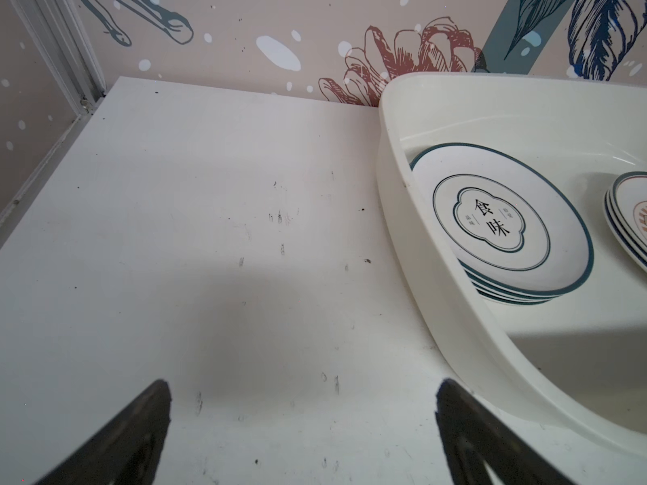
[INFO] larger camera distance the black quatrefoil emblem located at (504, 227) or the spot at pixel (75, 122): spot at pixel (75, 122)
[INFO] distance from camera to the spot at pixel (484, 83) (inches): 13
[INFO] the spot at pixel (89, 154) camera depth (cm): 28
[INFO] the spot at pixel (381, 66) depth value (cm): 39
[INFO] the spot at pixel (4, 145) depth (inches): 11
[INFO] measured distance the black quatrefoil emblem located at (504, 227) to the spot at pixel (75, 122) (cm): 56
